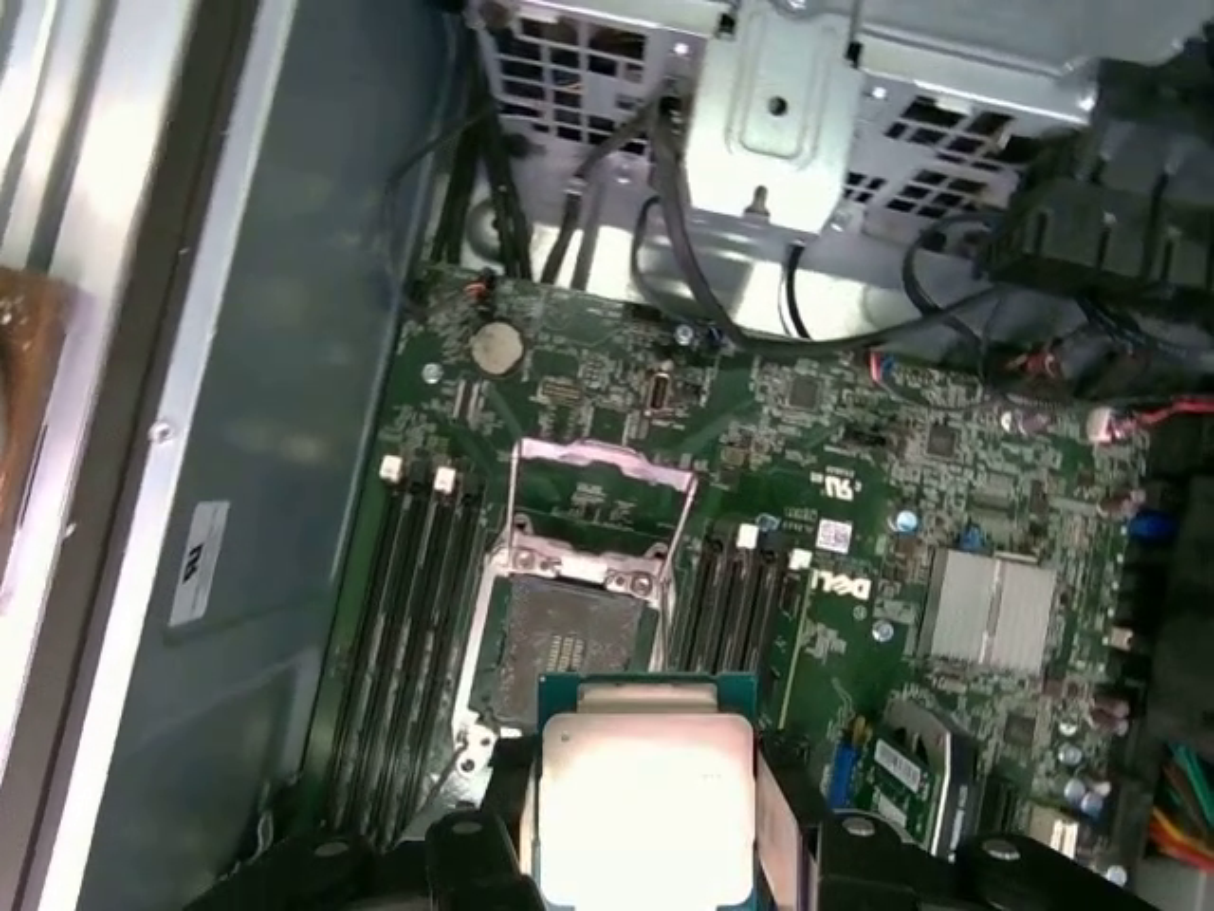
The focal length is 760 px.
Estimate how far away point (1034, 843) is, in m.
0.104
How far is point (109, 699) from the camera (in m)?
0.143
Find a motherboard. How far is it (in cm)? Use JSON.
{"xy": [604, 492], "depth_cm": 29.7}
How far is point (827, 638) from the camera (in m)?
0.295
